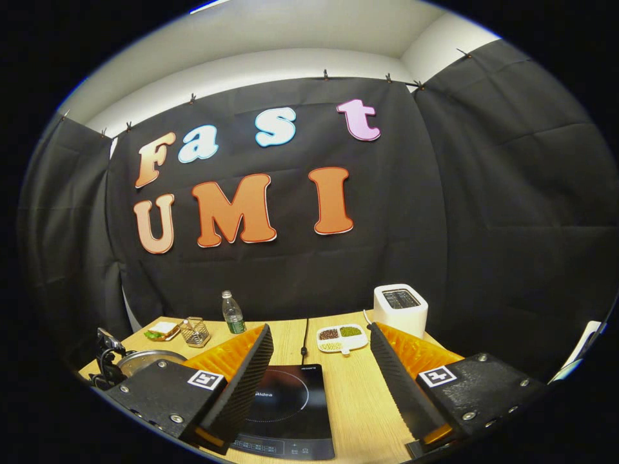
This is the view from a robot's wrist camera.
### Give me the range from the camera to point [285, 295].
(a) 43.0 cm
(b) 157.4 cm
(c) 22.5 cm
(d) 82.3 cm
d

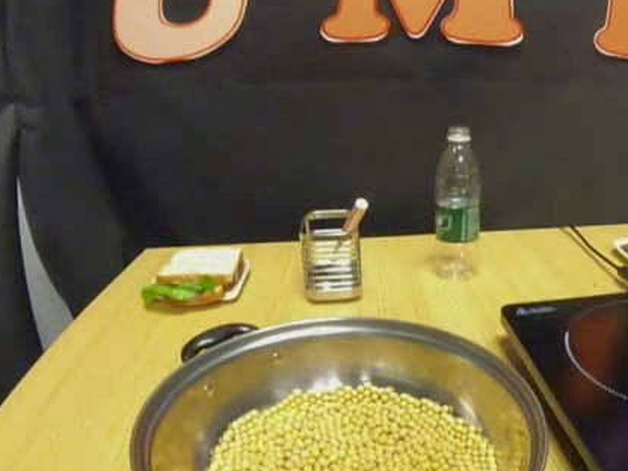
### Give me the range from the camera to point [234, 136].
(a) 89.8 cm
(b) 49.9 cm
a

